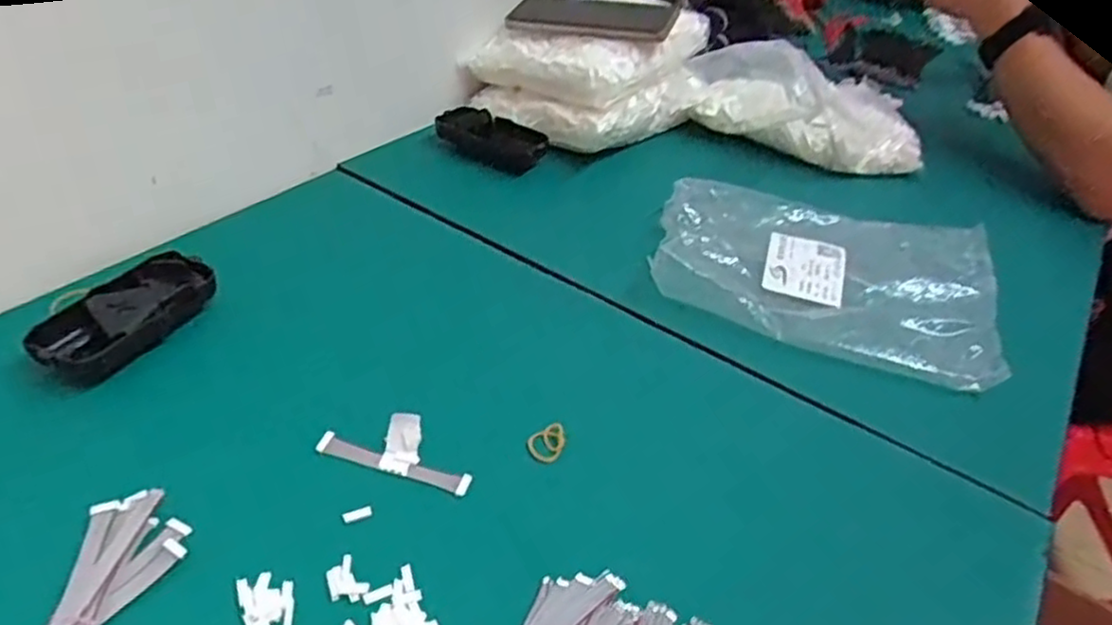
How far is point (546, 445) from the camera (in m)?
0.42
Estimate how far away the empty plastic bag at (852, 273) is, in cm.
56.4
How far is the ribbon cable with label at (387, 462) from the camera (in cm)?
40.4
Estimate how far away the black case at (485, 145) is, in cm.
68.9
